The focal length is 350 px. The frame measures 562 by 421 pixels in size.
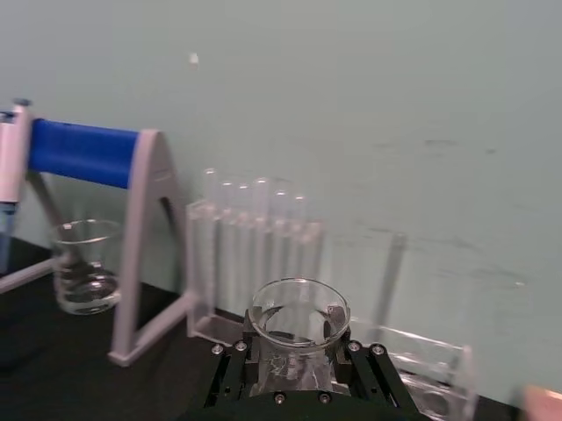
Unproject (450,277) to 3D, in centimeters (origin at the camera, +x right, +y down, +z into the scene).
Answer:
(18.9, 7.4, 37.9)

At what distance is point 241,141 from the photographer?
0.442m

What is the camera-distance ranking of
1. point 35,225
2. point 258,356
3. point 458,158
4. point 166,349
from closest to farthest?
1. point 258,356
2. point 458,158
3. point 166,349
4. point 35,225

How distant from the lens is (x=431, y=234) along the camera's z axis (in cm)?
37.5

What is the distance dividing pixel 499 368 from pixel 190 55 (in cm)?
52.3

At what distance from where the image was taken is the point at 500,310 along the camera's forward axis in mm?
366

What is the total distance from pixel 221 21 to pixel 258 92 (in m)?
0.095

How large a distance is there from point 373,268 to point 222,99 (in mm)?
281

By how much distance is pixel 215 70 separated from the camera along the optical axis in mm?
430

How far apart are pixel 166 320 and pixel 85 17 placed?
0.448 meters

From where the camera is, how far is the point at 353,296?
43.5cm

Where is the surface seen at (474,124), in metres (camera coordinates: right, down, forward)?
(0.187, -0.083, 0.328)

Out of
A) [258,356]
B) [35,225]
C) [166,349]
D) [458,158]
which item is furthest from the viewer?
[35,225]

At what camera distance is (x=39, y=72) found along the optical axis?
0.563 m

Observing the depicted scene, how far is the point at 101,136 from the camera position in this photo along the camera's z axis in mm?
417

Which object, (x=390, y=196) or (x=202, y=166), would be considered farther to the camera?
(x=202, y=166)

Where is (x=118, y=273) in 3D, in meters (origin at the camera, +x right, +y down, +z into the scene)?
(-0.242, 0.094, 0.517)

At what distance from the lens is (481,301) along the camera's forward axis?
37.2 cm

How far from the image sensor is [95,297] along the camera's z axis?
49.5cm

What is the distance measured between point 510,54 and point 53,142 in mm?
521

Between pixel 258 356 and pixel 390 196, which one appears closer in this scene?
pixel 258 356

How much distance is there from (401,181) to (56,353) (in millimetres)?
456

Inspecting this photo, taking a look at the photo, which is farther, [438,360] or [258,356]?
[438,360]
